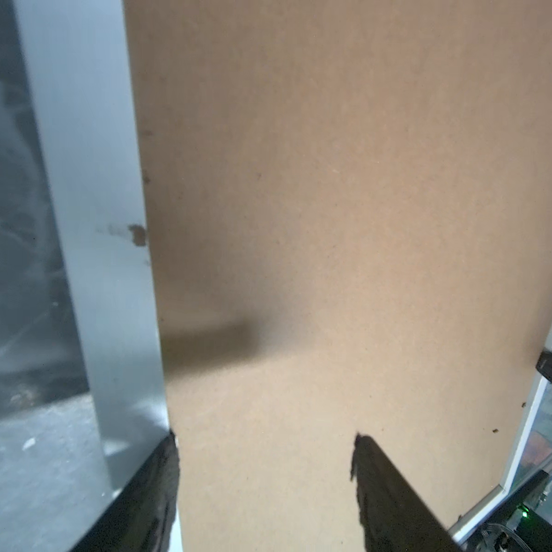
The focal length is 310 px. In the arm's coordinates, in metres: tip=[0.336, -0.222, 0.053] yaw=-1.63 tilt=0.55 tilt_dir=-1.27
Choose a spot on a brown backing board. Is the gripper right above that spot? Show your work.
Brown backing board: pixel (375, 148)
Going straight down, the gripper lands at: (236, 408)
Offset right in the picture: about 0.050 m
Offset up in the picture: about 0.086 m
Picture right, in the arm's axes = (cos(yaw), sin(yaw)) = (cos(-1.63), sin(-1.63)) = (-0.059, -0.998)
Picture up, in the arm's axes = (-sin(yaw), cos(yaw)) = (0.998, -0.059)
Move = offset right * picture right + offset up * picture up = 0.050 * (-0.059, -0.998) + 0.086 * (0.998, -0.059) = (0.083, -0.055) m
New position = tip + move = (0.336, -0.222) + (0.083, -0.055) = (0.419, -0.277) m
Distance to move = sqrt(0.083^2 + (-0.055)^2) = 0.100 m
Lined up (within 0.02 m)? 0.100 >= 0.02, so no
